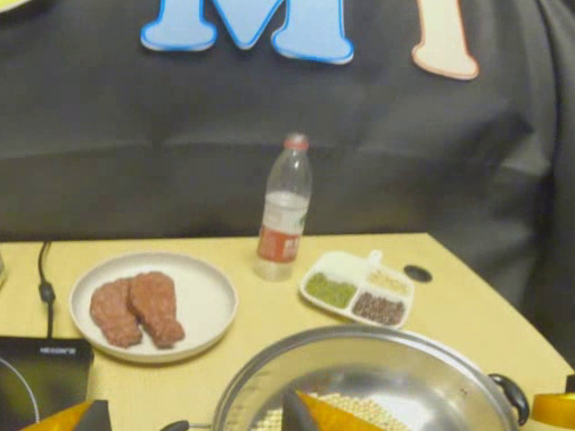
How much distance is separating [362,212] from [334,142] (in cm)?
17.4

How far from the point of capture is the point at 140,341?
36.0cm

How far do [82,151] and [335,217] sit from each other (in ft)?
1.533

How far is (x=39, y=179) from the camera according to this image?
46.3cm

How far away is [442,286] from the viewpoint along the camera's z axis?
1.898ft

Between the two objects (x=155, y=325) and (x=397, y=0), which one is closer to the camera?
(x=155, y=325)

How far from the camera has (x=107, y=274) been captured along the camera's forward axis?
0.440 meters

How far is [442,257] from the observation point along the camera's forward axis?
68.2 cm

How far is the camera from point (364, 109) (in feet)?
2.029

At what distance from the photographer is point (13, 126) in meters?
0.409

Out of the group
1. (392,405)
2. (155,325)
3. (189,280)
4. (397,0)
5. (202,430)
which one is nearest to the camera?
(202,430)

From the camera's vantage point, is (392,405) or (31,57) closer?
(392,405)

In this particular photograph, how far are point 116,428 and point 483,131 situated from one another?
2.956 ft

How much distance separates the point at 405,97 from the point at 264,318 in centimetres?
51.5

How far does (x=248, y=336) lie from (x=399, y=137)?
0.496m

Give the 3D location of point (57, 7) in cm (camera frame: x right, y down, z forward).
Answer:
(-29.0, -35.3, 36.0)

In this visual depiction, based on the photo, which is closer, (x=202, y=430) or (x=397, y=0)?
(x=202, y=430)

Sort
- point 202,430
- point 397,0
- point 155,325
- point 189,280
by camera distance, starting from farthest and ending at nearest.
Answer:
point 397,0
point 189,280
point 155,325
point 202,430

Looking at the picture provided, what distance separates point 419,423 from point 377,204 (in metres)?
0.492

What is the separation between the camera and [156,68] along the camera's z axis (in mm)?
466

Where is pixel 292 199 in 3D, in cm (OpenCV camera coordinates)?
(0.7, -2.4, 48.3)

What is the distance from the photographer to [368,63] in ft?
1.909

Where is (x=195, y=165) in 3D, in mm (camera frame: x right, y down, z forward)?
(-143, -92, 558)
